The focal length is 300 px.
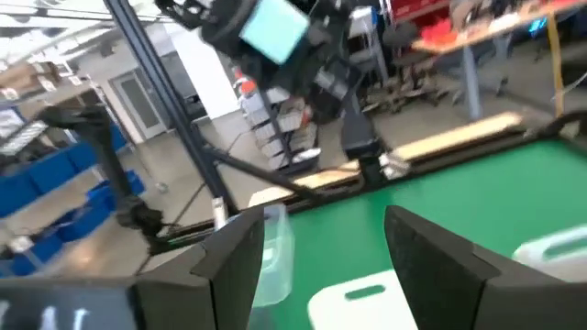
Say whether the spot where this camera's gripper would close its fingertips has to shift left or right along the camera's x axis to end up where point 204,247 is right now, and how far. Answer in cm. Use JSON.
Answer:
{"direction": "left", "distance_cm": 3.2}

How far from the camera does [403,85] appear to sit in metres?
3.58

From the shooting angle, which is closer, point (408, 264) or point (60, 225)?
point (408, 264)

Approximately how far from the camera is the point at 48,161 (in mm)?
2748

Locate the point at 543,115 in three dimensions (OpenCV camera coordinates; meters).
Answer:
(1.913, -0.402, 2.272)

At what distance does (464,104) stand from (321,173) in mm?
2745

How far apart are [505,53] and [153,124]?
179.25 inches

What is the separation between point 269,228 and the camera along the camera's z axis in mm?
653

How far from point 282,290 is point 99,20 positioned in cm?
430.6

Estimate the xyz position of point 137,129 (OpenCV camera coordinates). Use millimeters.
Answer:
(-2296, -563, 4348)

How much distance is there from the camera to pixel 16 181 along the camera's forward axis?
2.53 meters

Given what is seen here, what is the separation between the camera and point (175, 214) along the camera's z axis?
3.00 meters

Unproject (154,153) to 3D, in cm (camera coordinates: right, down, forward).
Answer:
(-204.4, -21.4, 436.0)

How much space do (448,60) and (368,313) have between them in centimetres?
341.6

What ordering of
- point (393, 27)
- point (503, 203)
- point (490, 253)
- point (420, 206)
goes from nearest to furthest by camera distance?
point (490, 253) → point (503, 203) → point (420, 206) → point (393, 27)

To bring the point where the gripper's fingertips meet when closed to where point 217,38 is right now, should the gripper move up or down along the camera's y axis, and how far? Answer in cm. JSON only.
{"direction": "up", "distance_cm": 11.7}

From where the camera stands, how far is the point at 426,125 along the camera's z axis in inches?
113.00

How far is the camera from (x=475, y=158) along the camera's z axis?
636 millimetres

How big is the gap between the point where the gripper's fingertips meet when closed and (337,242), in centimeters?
48.5

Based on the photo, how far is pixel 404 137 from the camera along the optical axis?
9.260 feet

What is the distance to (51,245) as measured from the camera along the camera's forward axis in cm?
277.9

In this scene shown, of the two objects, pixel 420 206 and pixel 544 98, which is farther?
pixel 544 98

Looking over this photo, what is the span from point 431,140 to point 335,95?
58.6 cm

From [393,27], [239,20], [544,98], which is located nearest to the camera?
[239,20]

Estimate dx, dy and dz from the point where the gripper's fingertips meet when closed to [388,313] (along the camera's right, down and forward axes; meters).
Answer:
(0.109, 0.167, 0.270)

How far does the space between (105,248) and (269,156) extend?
1865 millimetres

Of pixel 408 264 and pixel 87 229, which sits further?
pixel 87 229
